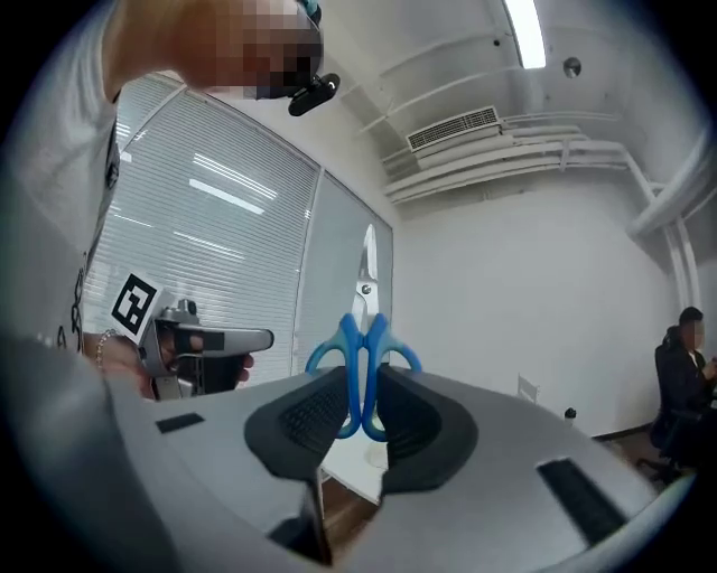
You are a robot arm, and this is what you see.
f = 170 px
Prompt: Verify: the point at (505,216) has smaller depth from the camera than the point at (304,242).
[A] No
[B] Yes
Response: A

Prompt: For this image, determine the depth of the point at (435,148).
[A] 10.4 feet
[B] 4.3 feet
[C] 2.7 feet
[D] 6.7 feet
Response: B

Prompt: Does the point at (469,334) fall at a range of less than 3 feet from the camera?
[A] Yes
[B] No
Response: B

